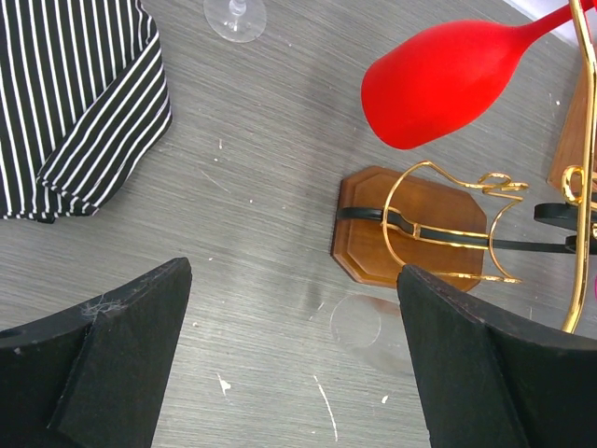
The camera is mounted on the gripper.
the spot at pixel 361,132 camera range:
438 mm
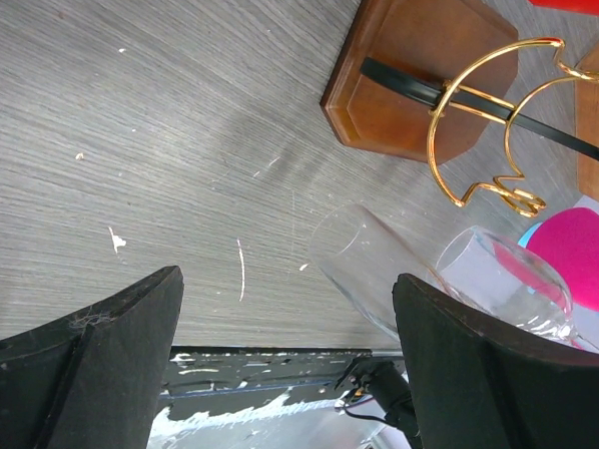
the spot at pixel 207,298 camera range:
354 mm
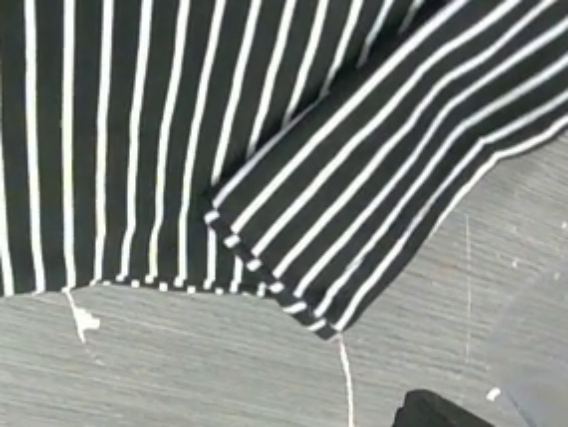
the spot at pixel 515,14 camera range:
223 mm
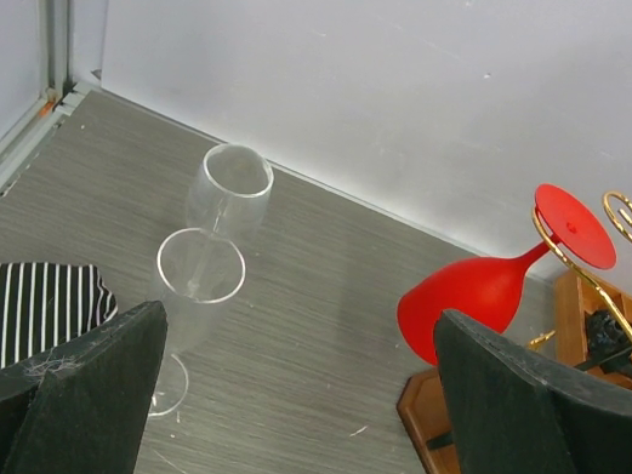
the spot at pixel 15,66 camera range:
540 mm
